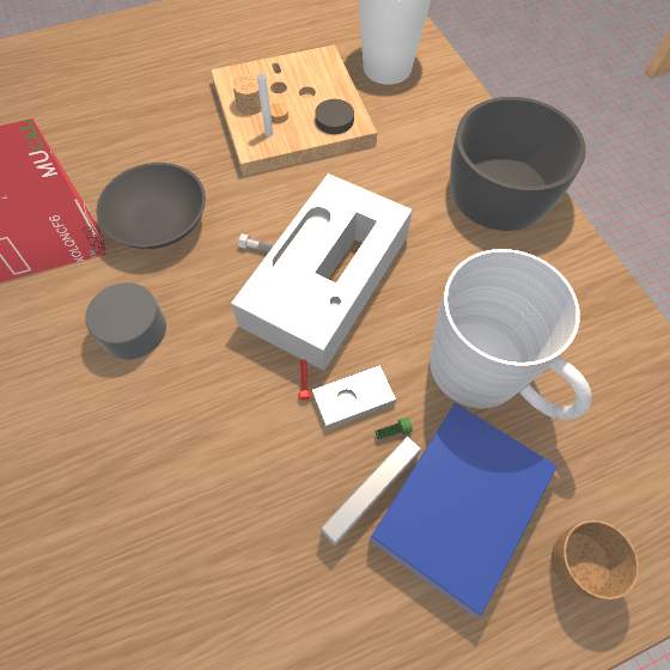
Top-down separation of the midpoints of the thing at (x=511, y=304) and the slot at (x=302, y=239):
18 centimetres
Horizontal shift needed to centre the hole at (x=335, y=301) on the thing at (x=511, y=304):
13 centimetres
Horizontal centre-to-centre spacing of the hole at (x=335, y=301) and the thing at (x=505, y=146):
23 centimetres
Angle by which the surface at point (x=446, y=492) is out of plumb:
90 degrees
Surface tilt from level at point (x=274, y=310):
0 degrees
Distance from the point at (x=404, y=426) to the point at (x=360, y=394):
4 centimetres
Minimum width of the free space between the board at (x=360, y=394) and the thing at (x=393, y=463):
3 centimetres
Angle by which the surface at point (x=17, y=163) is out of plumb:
11 degrees
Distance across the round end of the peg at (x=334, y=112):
4 centimetres
